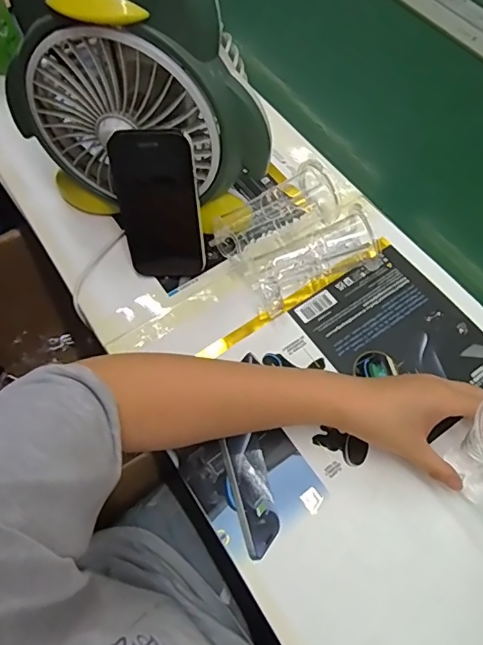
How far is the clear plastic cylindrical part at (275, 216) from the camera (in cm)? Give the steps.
Edges: (224, 257), (333, 182)
Actual size: about 14.3 cm
Apparent size = sqrt((333 - 224)^2 + (257 - 182)^2) = 132 px
Focal length: about 500 px
Distance = focal length * actual size / apparent size = 500 * 14.3 / 132 = 54.2 cm
